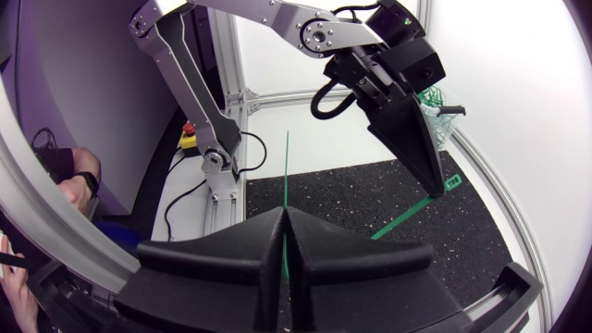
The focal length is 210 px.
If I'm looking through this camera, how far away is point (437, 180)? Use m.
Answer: Around 0.13m.
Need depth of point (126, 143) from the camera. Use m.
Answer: That's 1.27m.
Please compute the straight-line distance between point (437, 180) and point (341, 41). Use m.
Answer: About 0.14m.
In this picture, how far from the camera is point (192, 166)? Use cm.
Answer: Somewhere near 54cm.
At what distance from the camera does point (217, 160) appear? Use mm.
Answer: It's 348mm away.
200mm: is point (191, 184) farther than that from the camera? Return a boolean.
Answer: True
